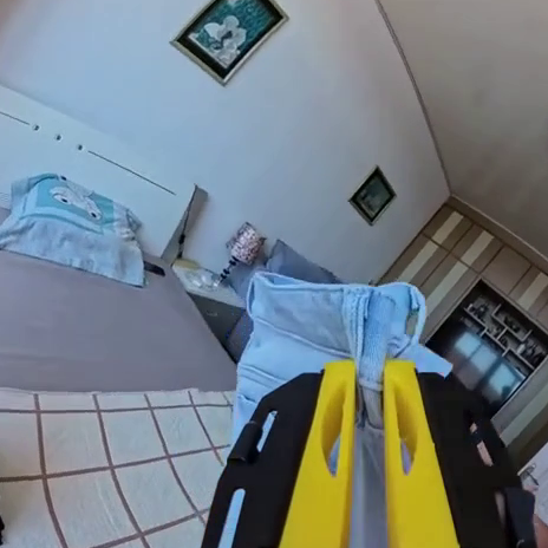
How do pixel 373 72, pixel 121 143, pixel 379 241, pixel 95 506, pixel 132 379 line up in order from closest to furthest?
pixel 95 506
pixel 132 379
pixel 121 143
pixel 373 72
pixel 379 241

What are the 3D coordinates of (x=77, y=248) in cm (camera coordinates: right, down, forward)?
(-107.6, -19.1, 170.8)

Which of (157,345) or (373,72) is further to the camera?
(373,72)

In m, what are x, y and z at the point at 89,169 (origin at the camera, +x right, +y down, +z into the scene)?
(-1.216, -0.727, 2.030)

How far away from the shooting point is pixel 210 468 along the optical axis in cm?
100.2

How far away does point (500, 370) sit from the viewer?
394.0 cm

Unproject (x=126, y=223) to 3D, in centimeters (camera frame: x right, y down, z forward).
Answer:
(-98.5, -36.8, 218.1)

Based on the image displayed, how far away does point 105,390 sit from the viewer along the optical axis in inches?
42.33

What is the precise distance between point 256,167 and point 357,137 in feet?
3.865

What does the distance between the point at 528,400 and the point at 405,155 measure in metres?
3.816

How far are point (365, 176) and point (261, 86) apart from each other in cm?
171.9

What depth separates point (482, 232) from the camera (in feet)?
15.000

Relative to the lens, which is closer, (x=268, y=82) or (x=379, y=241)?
(x=268, y=82)

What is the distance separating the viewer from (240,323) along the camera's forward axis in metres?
2.954

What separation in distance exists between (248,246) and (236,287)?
1.529 ft

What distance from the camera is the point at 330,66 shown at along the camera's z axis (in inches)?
104.95

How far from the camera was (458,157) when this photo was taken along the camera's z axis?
12.725ft

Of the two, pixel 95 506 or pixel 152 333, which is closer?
pixel 95 506

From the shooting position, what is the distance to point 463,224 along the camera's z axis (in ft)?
15.642

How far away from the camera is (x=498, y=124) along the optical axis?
8.813ft

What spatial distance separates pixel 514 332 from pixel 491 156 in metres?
2.610

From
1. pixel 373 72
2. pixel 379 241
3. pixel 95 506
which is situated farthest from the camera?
pixel 379 241

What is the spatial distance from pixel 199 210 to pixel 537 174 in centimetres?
332.4
